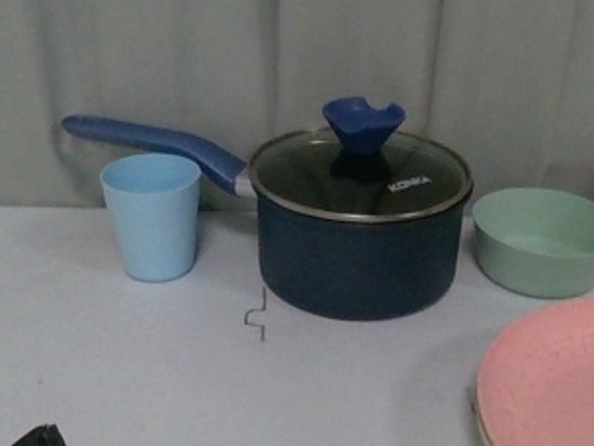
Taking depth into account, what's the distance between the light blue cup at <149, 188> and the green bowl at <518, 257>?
11.7 inches.
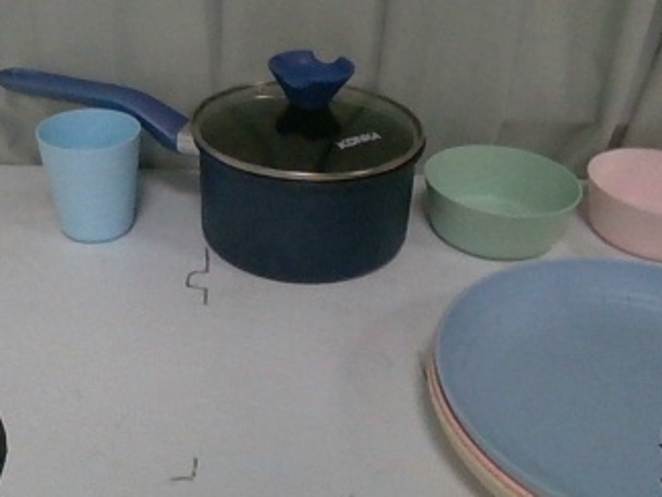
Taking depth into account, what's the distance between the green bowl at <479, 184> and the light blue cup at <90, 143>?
12.6 inches.
